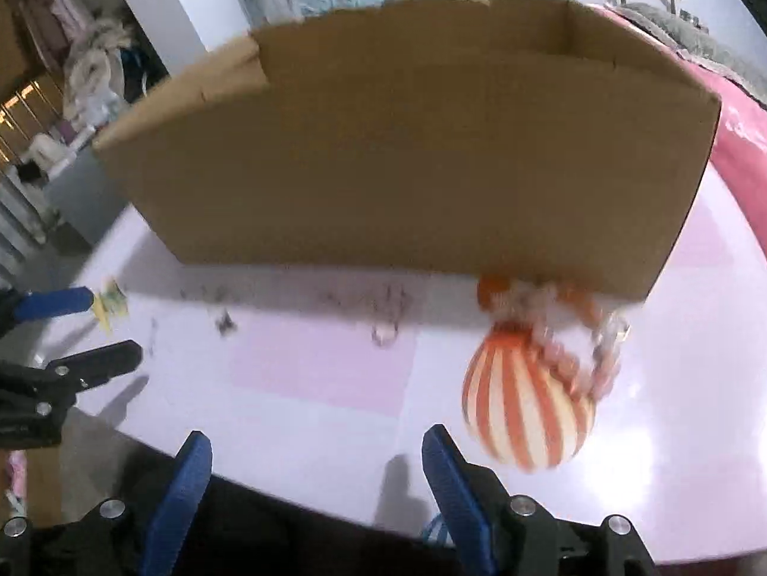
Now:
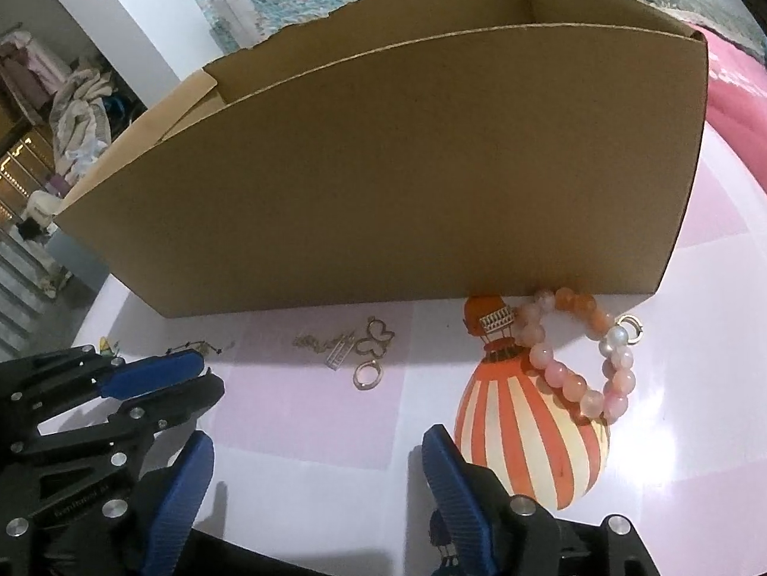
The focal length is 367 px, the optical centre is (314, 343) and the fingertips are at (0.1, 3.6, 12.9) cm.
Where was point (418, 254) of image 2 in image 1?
[444, 234]
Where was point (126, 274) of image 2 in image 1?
[151, 218]
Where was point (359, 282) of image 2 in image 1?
[385, 252]
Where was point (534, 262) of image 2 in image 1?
[543, 256]
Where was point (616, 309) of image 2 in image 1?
[609, 308]
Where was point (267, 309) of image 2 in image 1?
[290, 266]
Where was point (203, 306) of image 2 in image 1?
[224, 257]
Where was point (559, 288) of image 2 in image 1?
[562, 282]
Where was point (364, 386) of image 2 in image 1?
[381, 342]
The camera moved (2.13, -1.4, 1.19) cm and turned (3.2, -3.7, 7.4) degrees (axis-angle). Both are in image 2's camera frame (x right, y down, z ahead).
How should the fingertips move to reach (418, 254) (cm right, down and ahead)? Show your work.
In image 1: (444, 234)
Lens distortion: too large to triangulate
Depth ≈ 13.7 cm
Right of the camera ≈ 4.1 cm
Down from the camera ≈ -3.5 cm
Offset = (right, down, depth) − fingertips = (4.1, -3.5, 13.7) − (0.1, 3.6, 12.9) = (4.0, -7.1, 0.8) cm
Between the fingers? no
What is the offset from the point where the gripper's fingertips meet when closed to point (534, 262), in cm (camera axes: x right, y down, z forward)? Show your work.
In image 1: (543, 256)
Lens distortion: too large to triangulate
Depth ≈ 12.1 cm
Right of the camera ≈ 8.5 cm
Down from the camera ≈ -3.1 cm
Offset = (right, down, depth) − fingertips = (8.5, -3.1, 12.1) − (0.1, 3.6, 12.9) = (8.4, -6.7, -0.8) cm
Between the fingers? no
